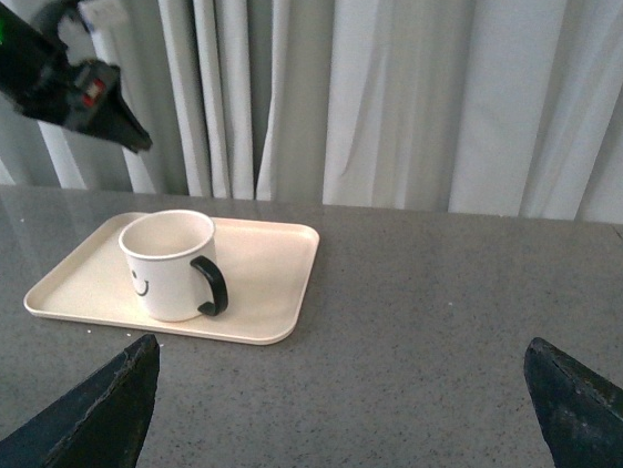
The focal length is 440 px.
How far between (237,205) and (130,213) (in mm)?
163

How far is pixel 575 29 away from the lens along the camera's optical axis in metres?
0.512

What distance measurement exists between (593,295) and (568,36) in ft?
0.982

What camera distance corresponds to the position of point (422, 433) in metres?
0.347

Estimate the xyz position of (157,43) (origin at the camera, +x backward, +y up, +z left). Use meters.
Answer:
(-0.633, 0.271, 0.219)

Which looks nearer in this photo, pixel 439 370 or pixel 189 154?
pixel 439 370

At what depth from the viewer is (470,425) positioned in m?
0.354

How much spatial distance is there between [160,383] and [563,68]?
0.568 metres

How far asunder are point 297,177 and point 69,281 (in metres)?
0.355

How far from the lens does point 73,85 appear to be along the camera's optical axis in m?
0.341

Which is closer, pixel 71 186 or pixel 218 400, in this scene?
pixel 218 400

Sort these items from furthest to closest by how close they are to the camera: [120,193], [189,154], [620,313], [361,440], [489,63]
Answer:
[120,193], [189,154], [489,63], [620,313], [361,440]

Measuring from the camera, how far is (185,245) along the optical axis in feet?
1.622

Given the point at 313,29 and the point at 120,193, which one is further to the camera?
the point at 120,193

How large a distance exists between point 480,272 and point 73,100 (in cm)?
46.8

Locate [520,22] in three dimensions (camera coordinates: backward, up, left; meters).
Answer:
(-0.512, 0.241, -0.239)

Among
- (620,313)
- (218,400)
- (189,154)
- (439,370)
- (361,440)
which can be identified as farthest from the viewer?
(189,154)

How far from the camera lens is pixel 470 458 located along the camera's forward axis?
329mm

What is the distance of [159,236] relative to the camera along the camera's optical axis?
1.589 feet

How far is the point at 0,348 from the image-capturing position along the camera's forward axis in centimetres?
42.7

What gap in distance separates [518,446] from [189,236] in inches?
14.67

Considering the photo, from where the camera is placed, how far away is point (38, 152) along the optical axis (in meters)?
0.780

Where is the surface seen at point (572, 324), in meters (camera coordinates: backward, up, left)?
(-0.460, -0.095, -0.274)
